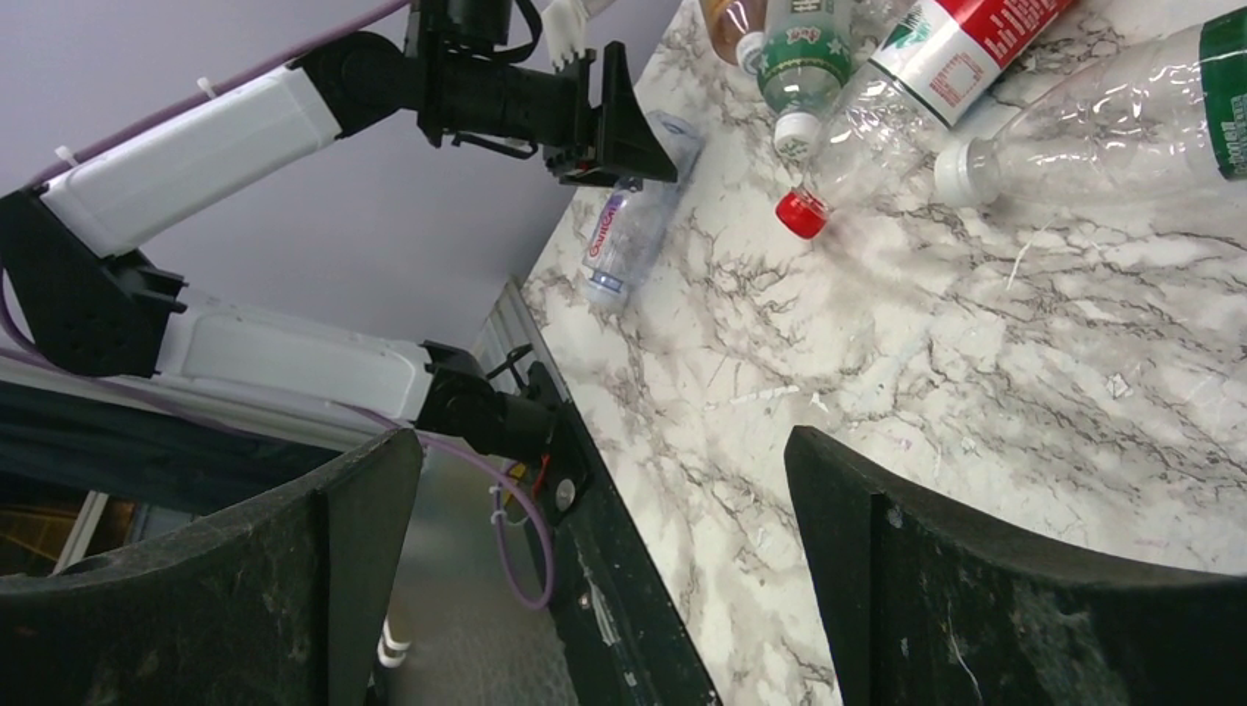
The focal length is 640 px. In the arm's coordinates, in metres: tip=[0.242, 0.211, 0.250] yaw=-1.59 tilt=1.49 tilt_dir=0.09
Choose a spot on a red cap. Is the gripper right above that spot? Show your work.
Red cap: pixel (803, 212)
Going straight down, the gripper lands at: (1035, 575)
Error right in the image ≈ -0.047 m
Error up in the image ≈ 0.226 m
Image right, in the arm's axes = (cos(yaw), sin(yaw)) = (cos(-1.59), sin(-1.59)) = (-0.019, -1.000)
Image up, in the arm's axes = (-sin(yaw), cos(yaw)) = (1.000, -0.019)
Move = error right × image right + error up × image up = -0.047 × (-0.019, -1.000) + 0.226 × (1.000, -0.019) = (0.227, 0.043) m
Target = tip + move = (0.242, 0.211) + (0.227, 0.043) = (0.469, 0.254) m
Length of the move = √(0.227² + 0.043²) = 0.231 m
Lined up (within 0.02 m)? 0.231 ≥ 0.02, so no
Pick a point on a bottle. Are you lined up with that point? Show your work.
Bottle: pixel (955, 43)
Going straight down, the gripper lands at: (1035, 575)
Error right in the image ≈ 0.068 m (measured in the arm's xy plane; from this camera angle, the point appears left of the landing spot)
Error up in the image ≈ 0.250 m
Image right, in the arm's axes = (cos(yaw), sin(yaw)) = (cos(-1.59), sin(-1.59)) = (-0.019, -1.000)
Image up, in the arm's axes = (-sin(yaw), cos(yaw)) = (1.000, -0.019)
Move = error right × image right + error up × image up = 0.068 × (-0.019, -1.000) + 0.250 × (1.000, -0.019) = (0.249, -0.073) m
Target = tip + move = (0.242, 0.211) + (0.249, -0.073) = (0.491, 0.138) m
Length of the move = √(0.249² + (-0.073)²) = 0.259 m
Lined up (within 0.02 m)? 0.259 ≥ 0.02, so no
